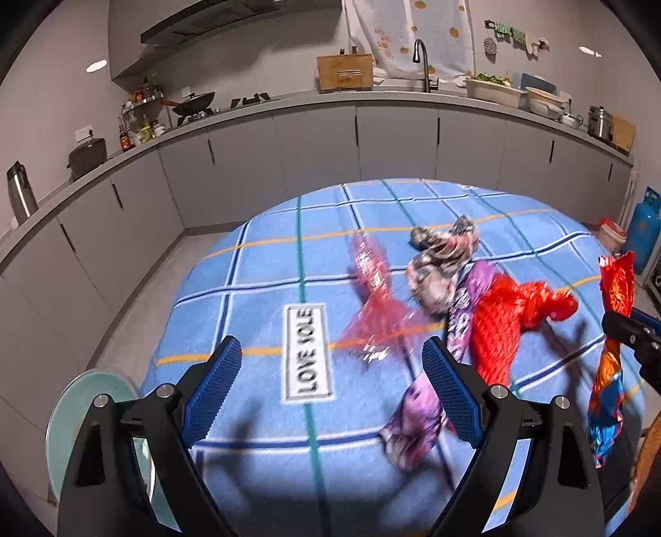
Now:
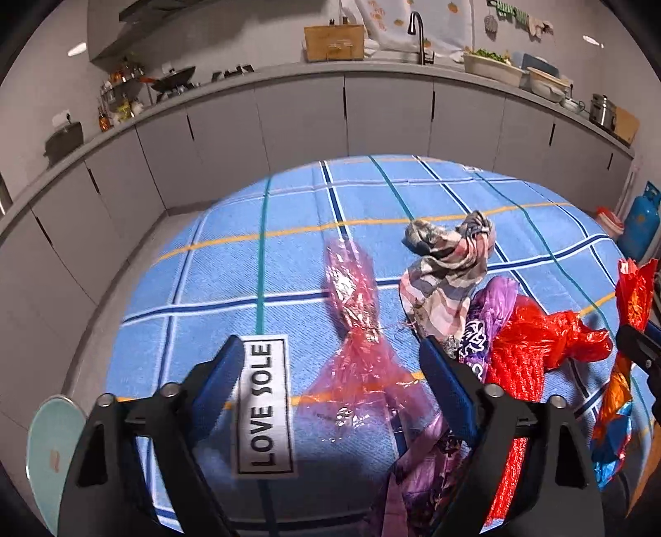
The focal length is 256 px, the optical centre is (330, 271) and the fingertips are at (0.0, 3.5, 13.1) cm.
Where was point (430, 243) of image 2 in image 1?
[428, 243]
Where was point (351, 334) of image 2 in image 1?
[373, 294]
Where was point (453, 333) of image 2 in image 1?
[445, 298]
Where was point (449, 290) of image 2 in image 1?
[444, 273]
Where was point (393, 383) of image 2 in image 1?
[405, 331]
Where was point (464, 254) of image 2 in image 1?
[454, 246]
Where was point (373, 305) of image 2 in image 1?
[387, 278]
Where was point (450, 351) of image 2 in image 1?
[443, 308]
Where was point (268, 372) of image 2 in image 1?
[310, 327]
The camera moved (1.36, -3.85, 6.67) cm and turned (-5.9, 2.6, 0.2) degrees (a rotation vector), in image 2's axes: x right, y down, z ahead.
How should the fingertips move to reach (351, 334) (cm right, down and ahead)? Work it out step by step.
In image 1: (373, 294)
Lens distortion: small
Without the rotation = (373, 294) rotated by (5.9, -2.6, -0.2) degrees = (361, 267)
Shift in y = 267 − 334 = -67 px
Pixels from centre = 267 − 271 = -4 px
Depth = (focal length × move down − pixels from centre × move ahead) / shift = (256 × (-3.85) − (-4) × 6.67) / (-67) = (-985.6 − (-26.68)) / (-67) = -958.92 / (-67) = 14.3 cm
Right of the camera = (x − centre x) × depth / focal length = (351 − 330) × 14.3 / 256 = 1.2 cm
Down from the camera = (y − centre y) × depth / focal length = (334 − 271) × 14.3 / 256 = 3.5 cm
Offset = (right, down, depth) − fingertips = (1.2, 3.5, 14.3) − (0.0, 3.5, 13.1) = (1.2, 0.0, 1.2) cm
Would closing now pinch that exact spot? maybe
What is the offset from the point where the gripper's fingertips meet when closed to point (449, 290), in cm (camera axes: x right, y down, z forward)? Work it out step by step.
In image 1: (444, 273)
Lens distortion: small
Without the rotation = (444, 273) rotated by (5.9, -2.6, -0.2) degrees = (431, 246)
Shift in y = 246 − 290 = -44 px
Pixels from centre = 246 − 271 = -25 px
Depth = (focal length × move down − pixels from centre × move ahead) / shift = (256 × (-3.85) − (-25) × 6.67) / (-44) = (-985.6 − (-166.75)) / (-44) = -818.85 / (-44) = 18.6 cm
Right of the camera ≈ 9.3 cm
Down from the camera ≈ 1.5 cm
Offset = (right, down, depth) − fingertips = (9.3, 1.5, 18.6) − (0.0, 3.5, 13.1) = (9.3, -2.0, 5.5) cm
Would closing now pinch that exact spot? no
